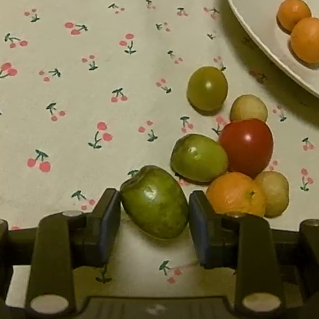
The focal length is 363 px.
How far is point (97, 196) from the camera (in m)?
0.195
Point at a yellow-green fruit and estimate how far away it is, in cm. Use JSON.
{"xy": [207, 88], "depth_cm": 24.0}
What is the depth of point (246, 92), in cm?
27.5
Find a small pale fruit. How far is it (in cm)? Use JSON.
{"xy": [249, 108], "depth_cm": 24.4}
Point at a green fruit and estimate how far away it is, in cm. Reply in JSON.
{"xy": [156, 208], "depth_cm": 14.5}
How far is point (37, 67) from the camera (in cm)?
23.1
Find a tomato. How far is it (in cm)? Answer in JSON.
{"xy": [245, 147], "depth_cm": 21.7}
